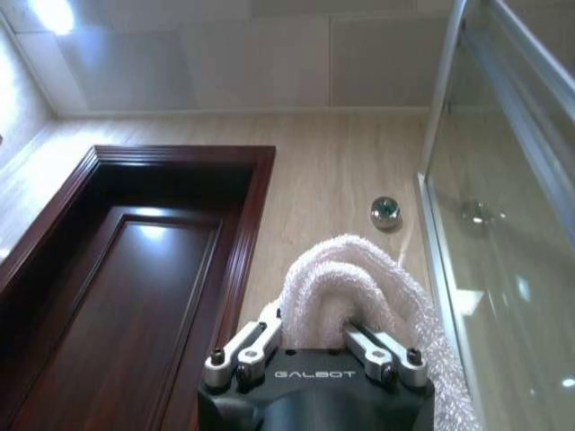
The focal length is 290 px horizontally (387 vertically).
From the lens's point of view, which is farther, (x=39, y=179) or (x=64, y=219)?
(x=39, y=179)

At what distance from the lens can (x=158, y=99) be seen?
1.43 meters

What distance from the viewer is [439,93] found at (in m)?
0.84

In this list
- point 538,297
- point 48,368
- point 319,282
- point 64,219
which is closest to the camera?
point 319,282

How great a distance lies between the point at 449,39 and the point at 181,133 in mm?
1114

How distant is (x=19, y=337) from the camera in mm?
945

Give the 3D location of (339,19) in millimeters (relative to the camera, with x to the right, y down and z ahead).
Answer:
(190, -577, 1116)

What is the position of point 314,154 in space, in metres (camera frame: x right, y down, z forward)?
(0.101, -0.194, 1.173)

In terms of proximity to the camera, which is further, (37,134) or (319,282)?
(37,134)

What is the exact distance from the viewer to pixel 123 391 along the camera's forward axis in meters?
0.82

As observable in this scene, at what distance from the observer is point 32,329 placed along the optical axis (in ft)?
3.18

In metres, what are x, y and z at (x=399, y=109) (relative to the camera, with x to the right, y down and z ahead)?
(0.477, -0.357, 1.265)

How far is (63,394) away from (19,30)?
4.258 ft

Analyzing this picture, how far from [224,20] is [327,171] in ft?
2.06

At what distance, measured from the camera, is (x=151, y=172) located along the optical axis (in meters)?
1.25

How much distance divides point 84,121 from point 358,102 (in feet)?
4.62

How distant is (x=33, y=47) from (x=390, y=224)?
5.651ft

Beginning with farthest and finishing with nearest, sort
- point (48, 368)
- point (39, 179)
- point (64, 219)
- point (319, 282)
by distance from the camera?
point (39, 179), point (64, 219), point (48, 368), point (319, 282)

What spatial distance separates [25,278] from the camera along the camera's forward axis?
971mm

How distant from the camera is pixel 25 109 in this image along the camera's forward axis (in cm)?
144.8

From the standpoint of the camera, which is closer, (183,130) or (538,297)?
(538,297)

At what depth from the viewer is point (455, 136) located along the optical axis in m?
0.79

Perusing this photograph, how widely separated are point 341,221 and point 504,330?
1.635 ft
